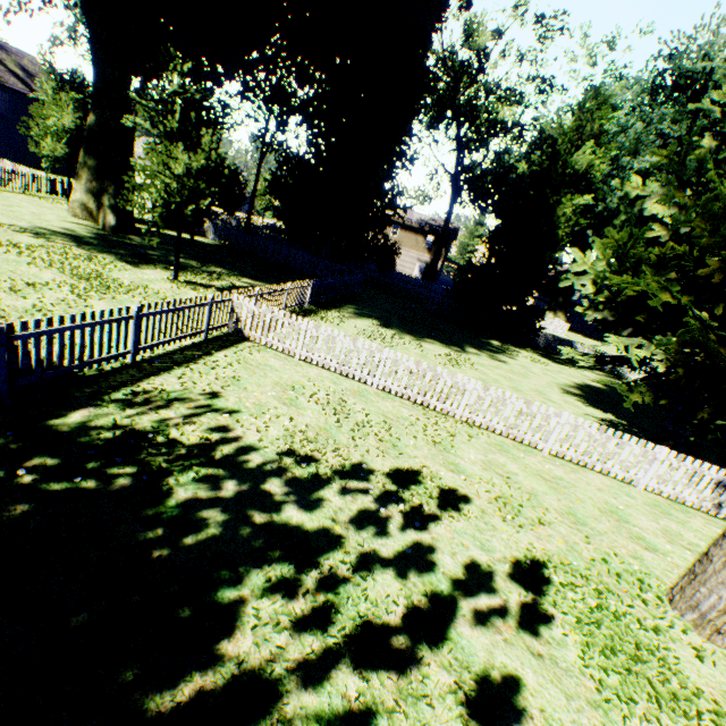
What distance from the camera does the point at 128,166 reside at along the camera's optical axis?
69.3 feet

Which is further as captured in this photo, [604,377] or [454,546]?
[604,377]

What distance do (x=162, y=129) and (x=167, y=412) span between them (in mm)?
10981

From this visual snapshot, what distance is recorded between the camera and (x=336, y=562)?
4.81m

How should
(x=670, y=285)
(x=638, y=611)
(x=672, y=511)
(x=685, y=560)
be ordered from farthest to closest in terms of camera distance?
(x=670, y=285), (x=672, y=511), (x=685, y=560), (x=638, y=611)

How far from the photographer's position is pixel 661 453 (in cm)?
920

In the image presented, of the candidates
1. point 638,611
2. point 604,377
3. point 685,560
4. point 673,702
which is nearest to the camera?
point 673,702

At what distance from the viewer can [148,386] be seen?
7.41 m

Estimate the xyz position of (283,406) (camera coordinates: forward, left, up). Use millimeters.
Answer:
(8219, 1811, -989)

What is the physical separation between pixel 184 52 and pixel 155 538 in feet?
113

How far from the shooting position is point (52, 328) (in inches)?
243

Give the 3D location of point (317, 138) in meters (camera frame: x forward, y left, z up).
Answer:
(27.59, 3.49, 17.03)

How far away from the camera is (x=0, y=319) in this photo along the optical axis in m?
8.16

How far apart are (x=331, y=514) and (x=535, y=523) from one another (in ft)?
13.3

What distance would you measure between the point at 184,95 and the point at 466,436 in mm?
14183

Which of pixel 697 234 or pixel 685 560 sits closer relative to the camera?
pixel 685 560

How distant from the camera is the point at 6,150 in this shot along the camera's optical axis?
1502 inches

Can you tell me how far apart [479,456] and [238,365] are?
647cm

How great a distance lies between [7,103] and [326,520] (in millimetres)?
56079

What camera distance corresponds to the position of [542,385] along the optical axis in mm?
16812

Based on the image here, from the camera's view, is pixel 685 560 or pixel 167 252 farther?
pixel 167 252

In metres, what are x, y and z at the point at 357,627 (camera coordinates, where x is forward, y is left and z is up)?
(4.11, 0.06, -3.00)

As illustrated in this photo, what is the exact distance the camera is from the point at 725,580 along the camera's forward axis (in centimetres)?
534
